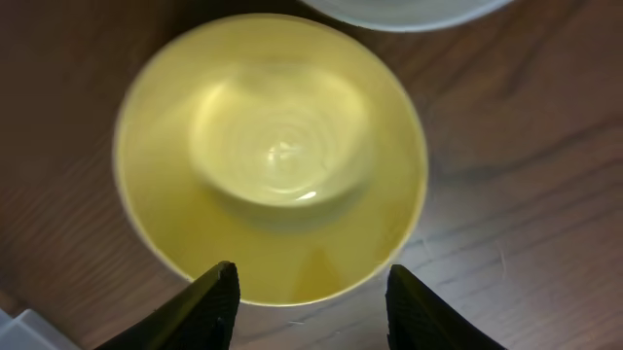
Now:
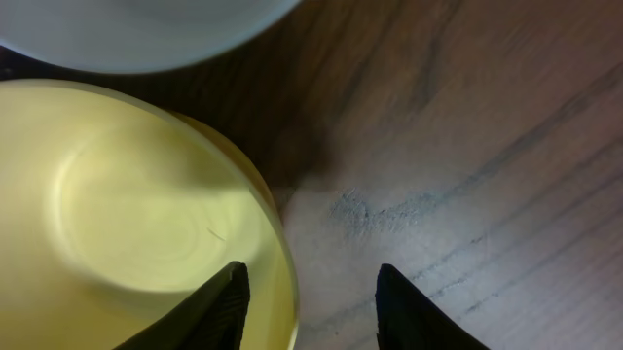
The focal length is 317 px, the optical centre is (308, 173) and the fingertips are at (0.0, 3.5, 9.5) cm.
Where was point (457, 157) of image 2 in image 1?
[517, 141]
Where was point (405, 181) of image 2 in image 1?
[472, 151]
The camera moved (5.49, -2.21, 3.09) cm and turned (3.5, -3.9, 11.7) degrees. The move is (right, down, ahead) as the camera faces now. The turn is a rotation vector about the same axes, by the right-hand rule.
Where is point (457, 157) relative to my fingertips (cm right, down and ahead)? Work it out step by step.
Match in image 1: (517, 141)
Lens distortion: small
Corrected for the turn = (517, 141) rotated by (-3.5, 3.9, -11.7) degrees = (538, 114)
Parallax in x = 538 - 457 = 81 px
Pixels from centre = 538 - 308 = 230 px
Depth = (focal length * move right - pixels from centre * move ahead) / parallax = (317 * 5.49 - 230 * 3.09) / 81 = (1740.33 - 710.7) / 81 = 1029.63 / 81 = 12.7 cm
Right of the camera = (x - centre x) * depth / focal length = (457 - 308) * 12.7 / 317 = 6.0 cm
Down from the camera = (y - centre y) * depth / focal length = (157 - 173) * 12.7 / 317 = -0.6 cm
From the fingertips = (right, down, depth) - fingertips = (6.0, -0.6, 12.7) - (0.0, 3.5, 9.5) = (6.0, -4.1, 3.2) cm
Is that point where the fingertips would close? no
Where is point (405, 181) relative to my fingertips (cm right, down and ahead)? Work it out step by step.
Match in image 1: (472, 151)
Lens distortion: small
Corrected for the turn = (472, 151) rotated by (-3.5, 3.9, -11.7) degrees = (493, 134)
Parallax in x = 493 - 405 = 88 px
Pixels from centre = 493 - 308 = 185 px
Depth = (focal length * move right - pixels from centre * move ahead) / parallax = (317 * 5.49 - 185 * 3.09) / 88 = (1740.33 - 571.65) / 88 = 1168.68 / 88 = 13.3 cm
Right of the camera = (x - centre x) * depth / focal length = (405 - 308) * 13.3 / 317 = 4.1 cm
Down from the camera = (y - centre y) * depth / focal length = (181 - 173) * 13.3 / 317 = 0.3 cm
From the fingertips = (right, down, depth) - fingertips = (4.1, 0.3, 13.3) - (0.0, 3.5, 9.5) = (4.1, -3.2, 3.8) cm
Is that point where the fingertips would close? no
